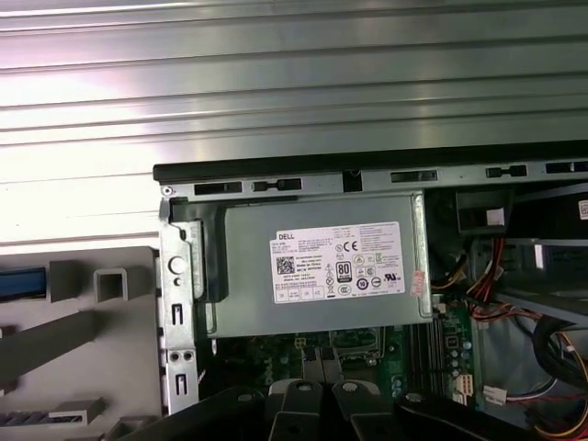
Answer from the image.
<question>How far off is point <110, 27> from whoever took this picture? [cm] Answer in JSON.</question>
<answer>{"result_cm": 37.8}</answer>
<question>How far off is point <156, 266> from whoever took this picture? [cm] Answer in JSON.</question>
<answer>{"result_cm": 37.1}</answer>
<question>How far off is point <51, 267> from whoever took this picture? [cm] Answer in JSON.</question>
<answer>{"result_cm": 32.7}</answer>
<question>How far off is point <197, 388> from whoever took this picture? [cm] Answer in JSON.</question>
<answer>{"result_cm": 19.7}</answer>
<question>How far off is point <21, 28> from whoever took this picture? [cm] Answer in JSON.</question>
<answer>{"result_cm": 37.6}</answer>
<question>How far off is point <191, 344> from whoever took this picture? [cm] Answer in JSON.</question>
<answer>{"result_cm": 19.7}</answer>
